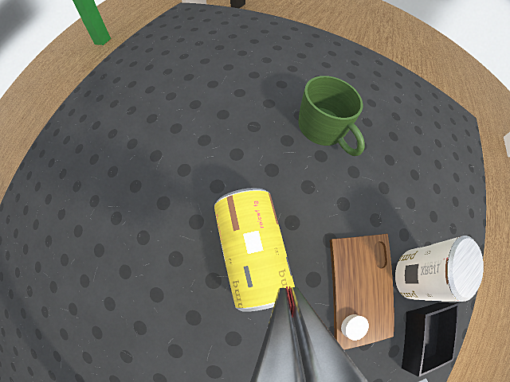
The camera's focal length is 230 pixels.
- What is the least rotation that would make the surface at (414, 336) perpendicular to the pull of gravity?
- 90 degrees.
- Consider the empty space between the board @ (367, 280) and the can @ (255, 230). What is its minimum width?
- 58 millimeters.
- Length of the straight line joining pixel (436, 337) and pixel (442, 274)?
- 172 millimeters.
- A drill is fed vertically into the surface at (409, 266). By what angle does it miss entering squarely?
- 90 degrees.
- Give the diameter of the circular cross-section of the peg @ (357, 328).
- 31 millimeters.
